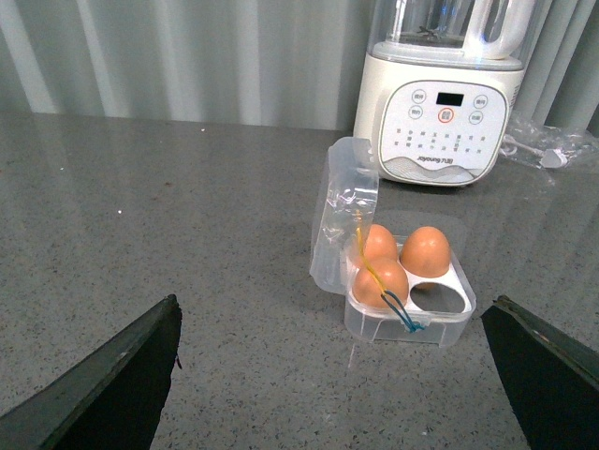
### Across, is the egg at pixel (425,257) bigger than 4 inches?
no

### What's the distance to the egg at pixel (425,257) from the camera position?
approximately 31.0 centimetres

